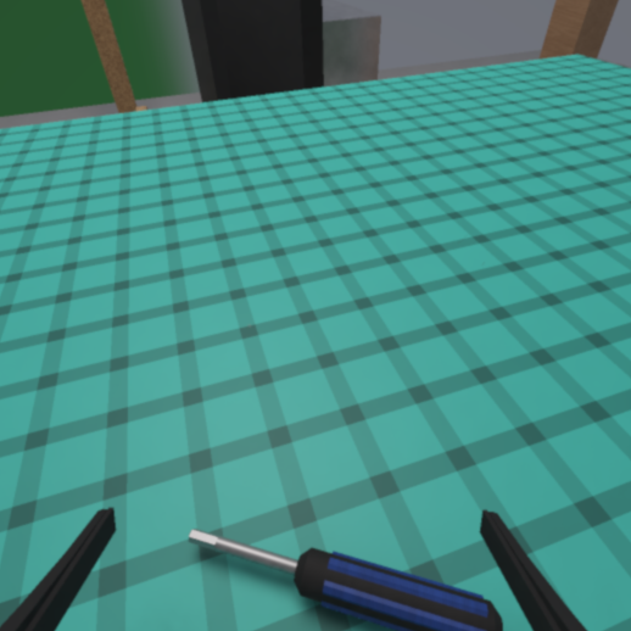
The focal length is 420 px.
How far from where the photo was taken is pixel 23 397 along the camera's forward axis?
0.651 feet

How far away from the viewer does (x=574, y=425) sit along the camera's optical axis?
178 millimetres

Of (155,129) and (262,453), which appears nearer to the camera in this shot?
(262,453)

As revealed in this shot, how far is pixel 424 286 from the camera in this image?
248mm

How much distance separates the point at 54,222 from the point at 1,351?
0.14 meters

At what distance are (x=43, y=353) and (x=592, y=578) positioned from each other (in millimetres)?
257

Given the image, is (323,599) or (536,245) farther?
(536,245)

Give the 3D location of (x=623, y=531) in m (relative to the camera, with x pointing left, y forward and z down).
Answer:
(-0.108, 0.147, 0.076)

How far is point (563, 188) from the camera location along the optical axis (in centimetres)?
33.2

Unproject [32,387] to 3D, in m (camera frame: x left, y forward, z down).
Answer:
(0.138, 0.203, 0.035)

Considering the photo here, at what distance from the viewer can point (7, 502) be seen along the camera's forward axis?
162 mm

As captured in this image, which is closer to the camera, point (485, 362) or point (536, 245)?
point (485, 362)

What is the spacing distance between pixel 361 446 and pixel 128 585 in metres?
0.10

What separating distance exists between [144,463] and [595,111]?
55.4 cm

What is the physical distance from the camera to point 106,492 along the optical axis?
0.536 feet

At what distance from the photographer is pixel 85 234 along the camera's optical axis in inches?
12.01

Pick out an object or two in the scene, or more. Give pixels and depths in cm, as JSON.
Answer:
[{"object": "screwdriver", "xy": [380, 595], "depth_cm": 12.3}]

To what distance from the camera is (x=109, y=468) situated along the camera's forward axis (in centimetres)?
17.1
